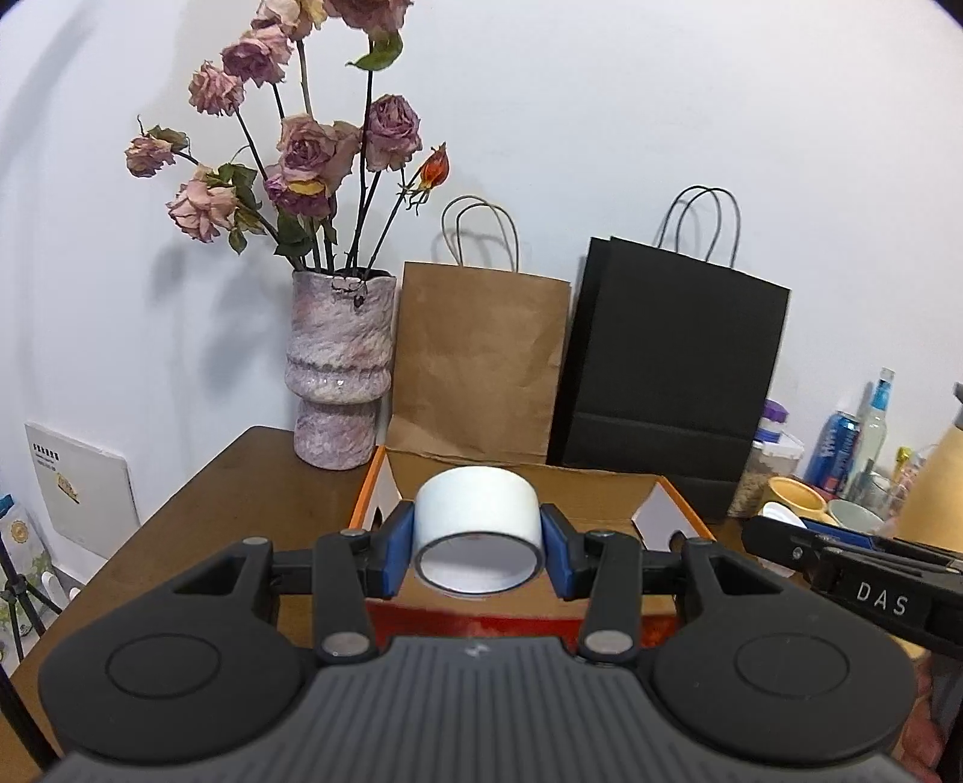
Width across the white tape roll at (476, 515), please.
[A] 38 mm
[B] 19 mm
[A] 38 mm
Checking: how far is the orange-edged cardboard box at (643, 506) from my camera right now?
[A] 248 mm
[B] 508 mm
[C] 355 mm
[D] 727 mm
[B] 508 mm
